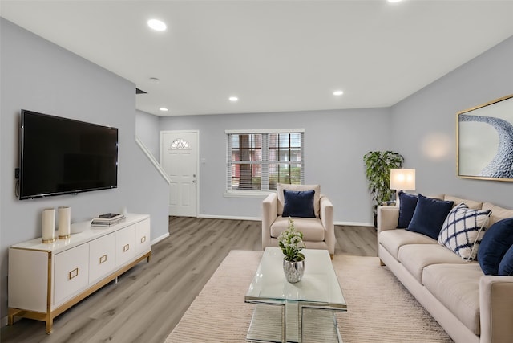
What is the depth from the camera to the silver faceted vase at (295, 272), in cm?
180.7
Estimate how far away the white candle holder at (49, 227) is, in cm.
205.9
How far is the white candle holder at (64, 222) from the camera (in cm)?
218.6
